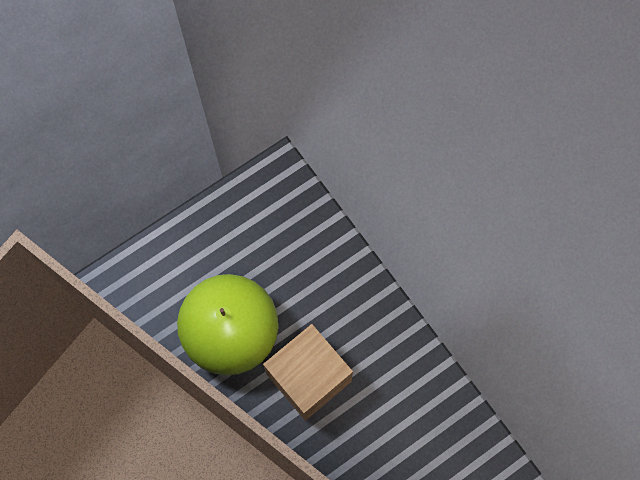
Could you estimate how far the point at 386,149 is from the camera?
1.369 meters

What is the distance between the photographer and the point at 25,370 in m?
0.599

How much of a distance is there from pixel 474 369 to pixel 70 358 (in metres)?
0.742

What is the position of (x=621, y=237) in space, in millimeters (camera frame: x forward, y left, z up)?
(1330, -403, 3)

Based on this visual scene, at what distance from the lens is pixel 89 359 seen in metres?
0.634

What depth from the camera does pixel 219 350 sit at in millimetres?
587

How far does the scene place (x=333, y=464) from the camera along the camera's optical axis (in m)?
0.617

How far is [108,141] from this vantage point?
3.102 feet

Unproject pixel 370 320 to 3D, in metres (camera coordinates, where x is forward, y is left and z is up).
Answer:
(0.644, -0.033, -0.052)

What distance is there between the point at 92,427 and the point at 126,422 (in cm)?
2.1

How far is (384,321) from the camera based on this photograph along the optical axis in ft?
2.111

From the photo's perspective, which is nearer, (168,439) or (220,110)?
(168,439)

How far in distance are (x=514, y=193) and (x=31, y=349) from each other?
0.887 metres

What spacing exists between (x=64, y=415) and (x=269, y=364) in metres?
0.137

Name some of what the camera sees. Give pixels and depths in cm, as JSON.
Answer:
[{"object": "cube", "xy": [308, 372], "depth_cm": 59.5}]

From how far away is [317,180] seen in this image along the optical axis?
0.672 m

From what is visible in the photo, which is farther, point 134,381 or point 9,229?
point 9,229

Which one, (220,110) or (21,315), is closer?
(21,315)
